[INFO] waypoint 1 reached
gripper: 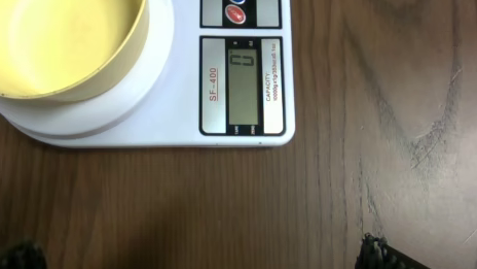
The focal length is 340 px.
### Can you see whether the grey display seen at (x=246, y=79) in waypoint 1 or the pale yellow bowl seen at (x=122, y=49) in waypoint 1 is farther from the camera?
the grey display

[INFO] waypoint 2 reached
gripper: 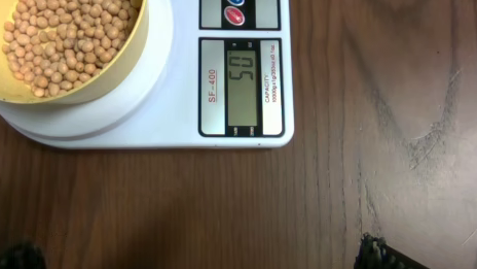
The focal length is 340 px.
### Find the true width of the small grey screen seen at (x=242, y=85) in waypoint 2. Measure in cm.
approx. 1.9 cm

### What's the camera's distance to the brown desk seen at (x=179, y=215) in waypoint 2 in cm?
approx. 22.0 cm

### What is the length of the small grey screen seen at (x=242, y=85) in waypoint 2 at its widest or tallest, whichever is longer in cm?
approx. 5.1 cm

